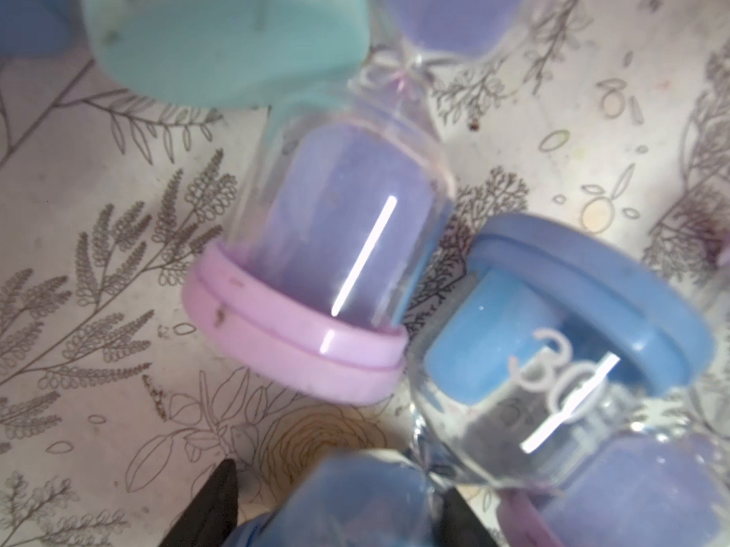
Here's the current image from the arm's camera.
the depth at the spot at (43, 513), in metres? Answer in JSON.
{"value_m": 0.084}

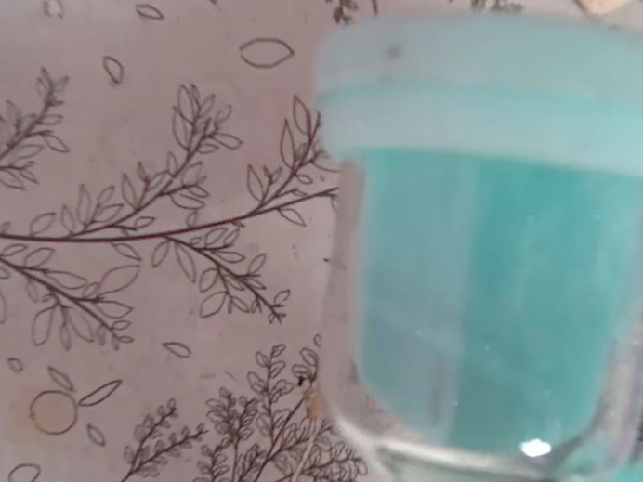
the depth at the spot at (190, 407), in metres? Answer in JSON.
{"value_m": 0.134}

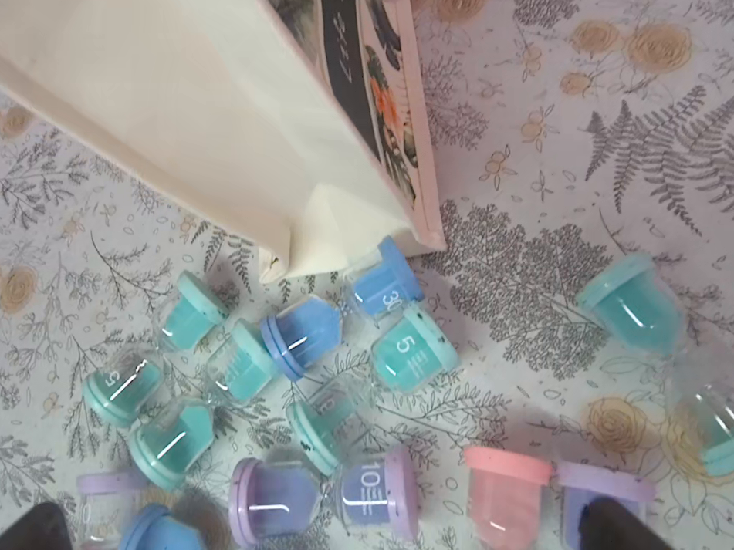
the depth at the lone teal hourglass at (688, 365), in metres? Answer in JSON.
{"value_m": 0.303}

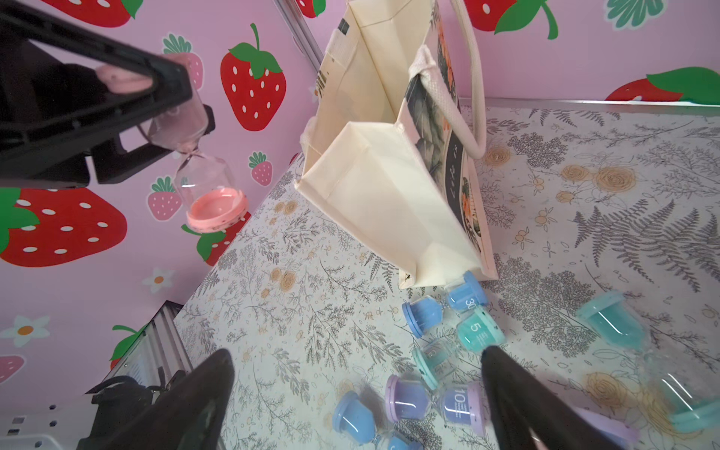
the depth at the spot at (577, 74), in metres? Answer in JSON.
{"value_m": 0.403}

